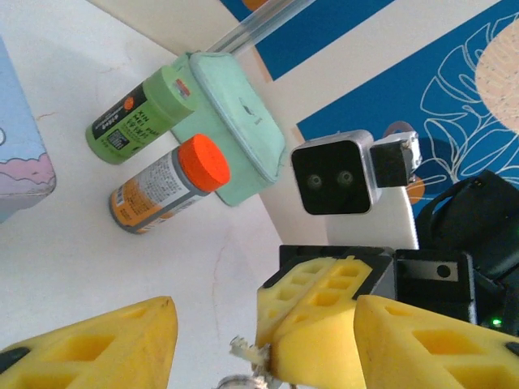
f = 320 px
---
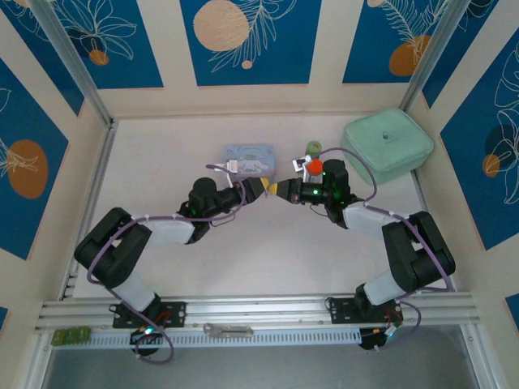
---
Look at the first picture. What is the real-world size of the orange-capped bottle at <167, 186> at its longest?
approx. 11.8 centimeters
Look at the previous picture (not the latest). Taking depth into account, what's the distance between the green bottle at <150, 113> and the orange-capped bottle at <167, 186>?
approx. 7.3 centimeters
